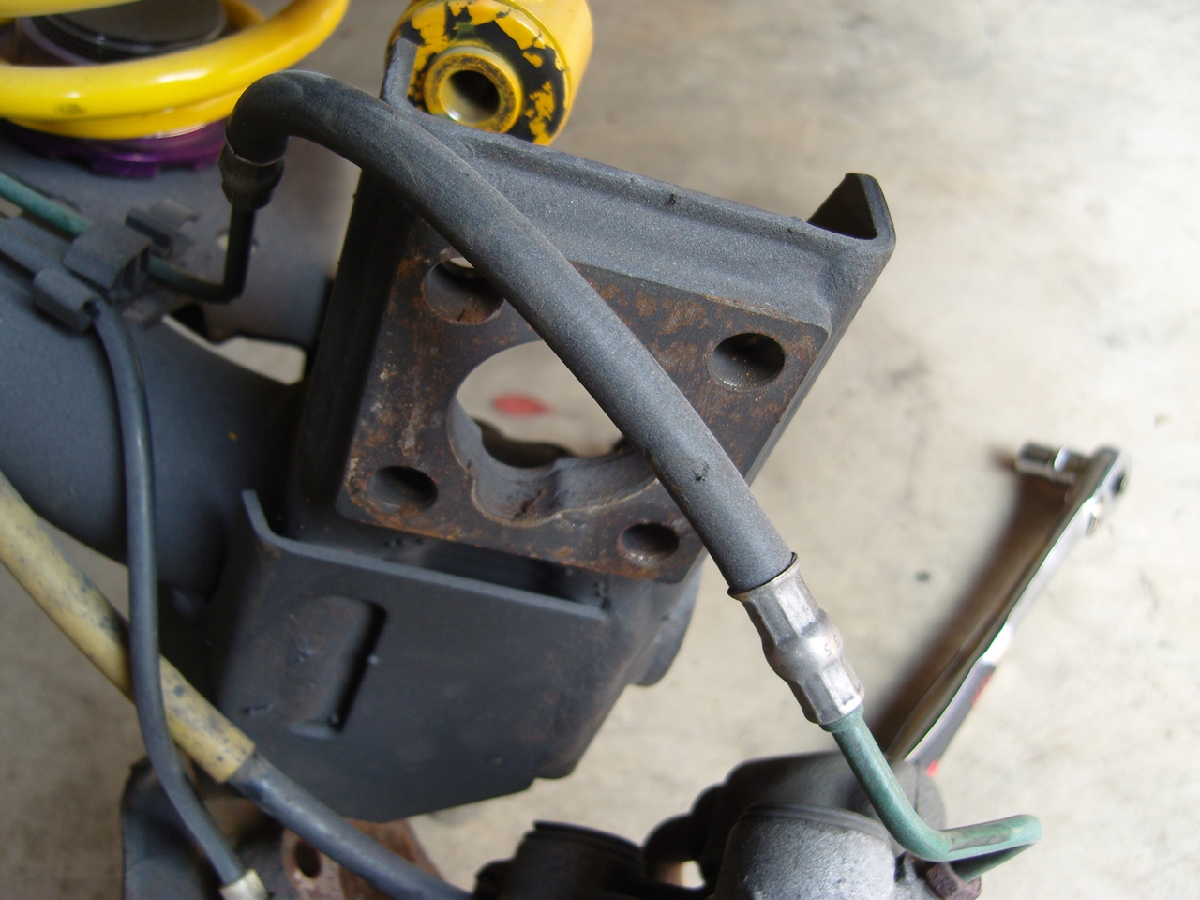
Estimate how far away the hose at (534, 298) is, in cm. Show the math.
Endpoints: (230, 123), (790, 554)
Actual size ≈ 11.1 cm
Apparent size = √((790 - 230)² + (554 - 123)²) = 707 px
Focal length ≈ 1180 px
Distance = focal length · actual size / apparent size = 1180 · 11.1 / 707 = 18.5 cm
